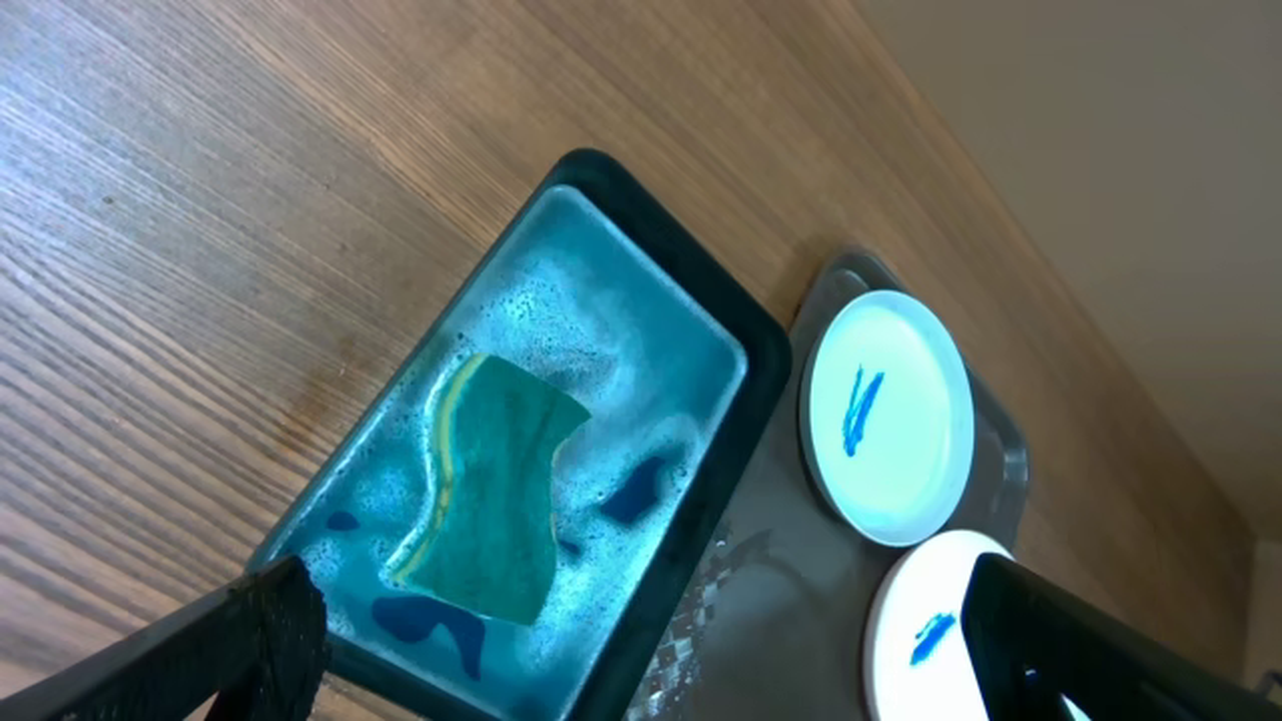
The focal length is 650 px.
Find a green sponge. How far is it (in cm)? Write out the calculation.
Position in the image: (483, 559)
Edges: (461, 606), (530, 375)
Size in pixels = √((530 − 461)² + (606 − 375)²) = 241 px
Real size ≈ 11.8 cm
Distance from the camera = focal length × real size / size in pixels = 650 × 11.8 / 241 = 31.8 cm
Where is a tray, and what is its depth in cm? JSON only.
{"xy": [597, 299], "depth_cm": 37.2}
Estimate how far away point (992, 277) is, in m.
0.593
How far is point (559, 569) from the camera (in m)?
0.343
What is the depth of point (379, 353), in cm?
30.8
